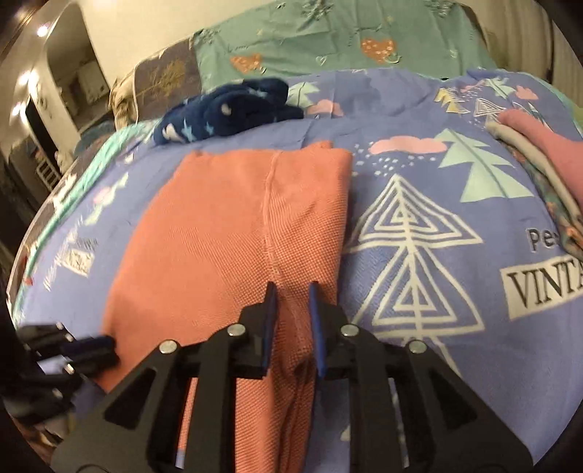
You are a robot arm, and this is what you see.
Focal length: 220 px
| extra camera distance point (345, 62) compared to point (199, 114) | 368 millimeters |
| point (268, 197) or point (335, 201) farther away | point (268, 197) |
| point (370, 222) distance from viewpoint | 153 millimeters |
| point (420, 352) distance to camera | 60 millimeters |
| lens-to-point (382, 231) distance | 145 millimeters |
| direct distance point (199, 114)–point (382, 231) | 372 millimeters |
